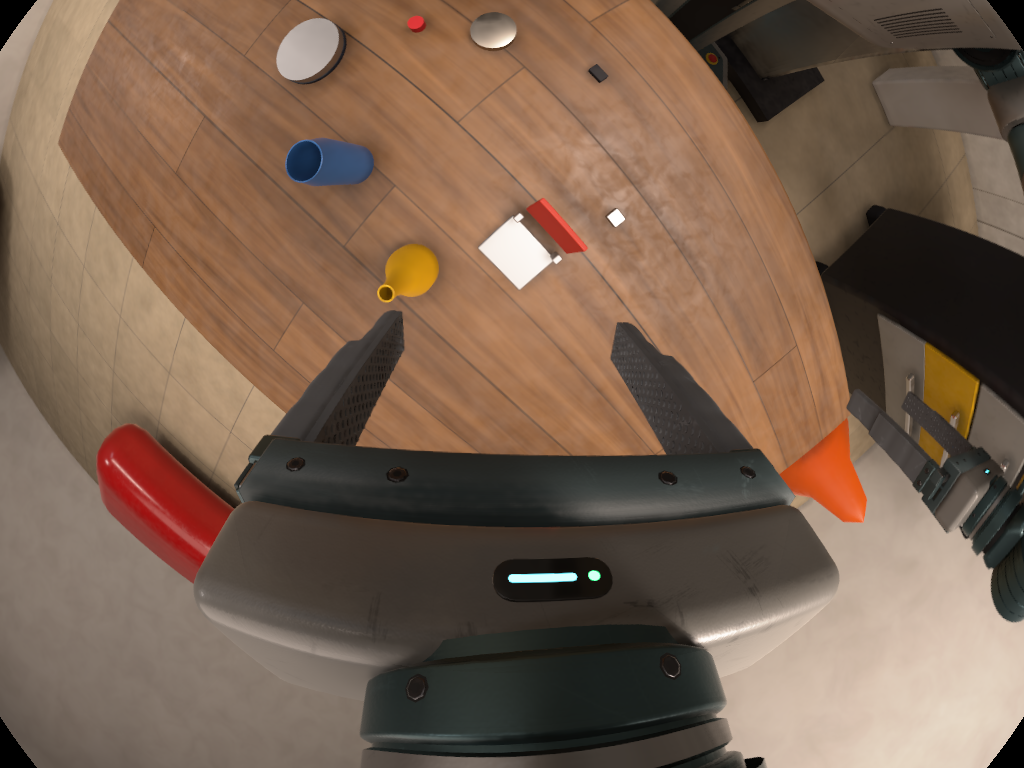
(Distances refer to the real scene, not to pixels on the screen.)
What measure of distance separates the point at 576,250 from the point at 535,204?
8.6 cm

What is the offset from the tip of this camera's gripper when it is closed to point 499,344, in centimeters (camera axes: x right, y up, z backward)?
(-2.1, 4.2, -44.7)

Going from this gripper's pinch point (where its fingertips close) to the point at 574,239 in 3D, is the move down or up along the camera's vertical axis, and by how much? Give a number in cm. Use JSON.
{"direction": "up", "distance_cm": 16.4}

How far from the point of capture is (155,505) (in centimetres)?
143.0

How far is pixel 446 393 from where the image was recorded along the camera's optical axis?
704 mm

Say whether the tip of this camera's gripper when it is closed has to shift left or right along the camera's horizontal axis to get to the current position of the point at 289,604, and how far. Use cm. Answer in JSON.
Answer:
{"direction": "left", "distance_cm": 3.3}

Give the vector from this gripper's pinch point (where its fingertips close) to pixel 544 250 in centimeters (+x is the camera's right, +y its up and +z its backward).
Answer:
(5.3, 18.4, -35.1)

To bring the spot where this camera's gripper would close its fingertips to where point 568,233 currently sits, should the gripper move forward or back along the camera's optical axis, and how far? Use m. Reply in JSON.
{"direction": "forward", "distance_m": 0.249}

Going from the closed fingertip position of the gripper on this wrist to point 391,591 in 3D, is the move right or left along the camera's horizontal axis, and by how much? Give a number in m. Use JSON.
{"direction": "left", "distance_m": 0.017}

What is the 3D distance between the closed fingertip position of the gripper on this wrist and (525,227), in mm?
398

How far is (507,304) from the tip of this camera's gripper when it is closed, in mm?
423

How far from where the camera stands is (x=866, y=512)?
1.754 metres

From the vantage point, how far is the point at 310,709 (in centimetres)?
298.7

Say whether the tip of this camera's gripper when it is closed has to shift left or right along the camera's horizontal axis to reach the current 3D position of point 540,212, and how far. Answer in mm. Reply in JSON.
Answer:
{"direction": "right", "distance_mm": 40}

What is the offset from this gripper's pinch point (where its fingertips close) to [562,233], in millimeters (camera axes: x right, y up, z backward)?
(70, 177, -264)

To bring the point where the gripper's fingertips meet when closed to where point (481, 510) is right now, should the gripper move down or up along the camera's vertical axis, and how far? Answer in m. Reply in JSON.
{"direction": "down", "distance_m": 0.052}

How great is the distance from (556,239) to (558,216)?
0.202 ft

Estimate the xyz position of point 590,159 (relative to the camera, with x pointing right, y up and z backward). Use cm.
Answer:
(12.2, 35.0, -49.2)

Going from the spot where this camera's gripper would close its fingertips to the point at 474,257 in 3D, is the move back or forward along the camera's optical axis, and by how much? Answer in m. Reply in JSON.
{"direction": "forward", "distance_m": 0.368}

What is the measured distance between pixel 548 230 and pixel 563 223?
0.174 ft
